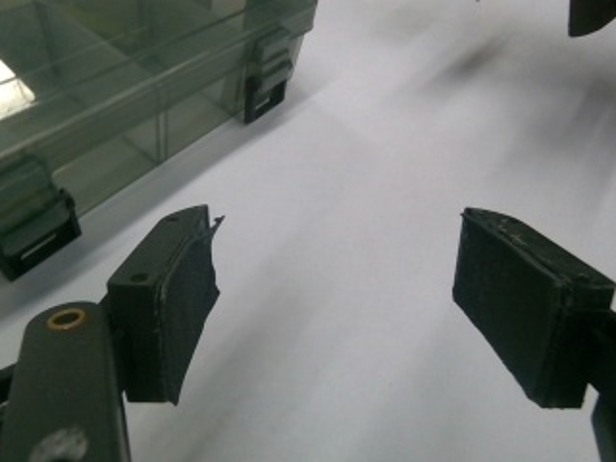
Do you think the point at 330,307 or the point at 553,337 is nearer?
the point at 553,337

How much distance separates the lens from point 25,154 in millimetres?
113

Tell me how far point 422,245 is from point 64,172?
0.472 ft

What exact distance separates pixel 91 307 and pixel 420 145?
0.644 feet

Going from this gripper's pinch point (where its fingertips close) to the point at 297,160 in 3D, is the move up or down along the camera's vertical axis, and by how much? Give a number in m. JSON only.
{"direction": "up", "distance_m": 0.035}

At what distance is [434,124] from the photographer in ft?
0.800

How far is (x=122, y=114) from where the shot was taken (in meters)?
0.135

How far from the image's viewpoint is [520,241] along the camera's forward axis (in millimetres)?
85

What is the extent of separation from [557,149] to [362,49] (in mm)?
136

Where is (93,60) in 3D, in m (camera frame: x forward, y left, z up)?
(0.157, 0.082, 0.065)

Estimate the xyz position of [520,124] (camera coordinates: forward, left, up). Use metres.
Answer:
(0.267, -0.134, 0.067)

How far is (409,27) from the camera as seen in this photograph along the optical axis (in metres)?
0.302

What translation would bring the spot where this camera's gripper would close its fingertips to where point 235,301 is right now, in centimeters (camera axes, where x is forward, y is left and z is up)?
(3.9, 3.2, -2.4)

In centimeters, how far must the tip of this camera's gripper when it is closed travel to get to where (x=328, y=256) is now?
6.1

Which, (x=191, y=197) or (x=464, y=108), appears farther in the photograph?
(x=464, y=108)

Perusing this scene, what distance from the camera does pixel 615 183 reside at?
10.06 inches

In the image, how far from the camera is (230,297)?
0.151 m

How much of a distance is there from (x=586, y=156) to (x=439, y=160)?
4.33 inches

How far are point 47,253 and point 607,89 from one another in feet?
1.256

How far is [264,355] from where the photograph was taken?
14.3 cm

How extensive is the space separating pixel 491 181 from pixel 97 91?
193 mm

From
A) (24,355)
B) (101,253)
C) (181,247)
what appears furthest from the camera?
(101,253)

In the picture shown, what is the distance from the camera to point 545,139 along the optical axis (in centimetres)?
26.5

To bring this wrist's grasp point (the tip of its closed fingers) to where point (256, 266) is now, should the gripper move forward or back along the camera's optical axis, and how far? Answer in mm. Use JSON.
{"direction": "forward", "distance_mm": 49}

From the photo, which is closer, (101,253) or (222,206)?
(101,253)

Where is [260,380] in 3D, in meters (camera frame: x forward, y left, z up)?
(0.138, 0.016, -0.049)

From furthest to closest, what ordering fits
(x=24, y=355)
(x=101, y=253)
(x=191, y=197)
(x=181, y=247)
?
1. (x=191, y=197)
2. (x=101, y=253)
3. (x=181, y=247)
4. (x=24, y=355)
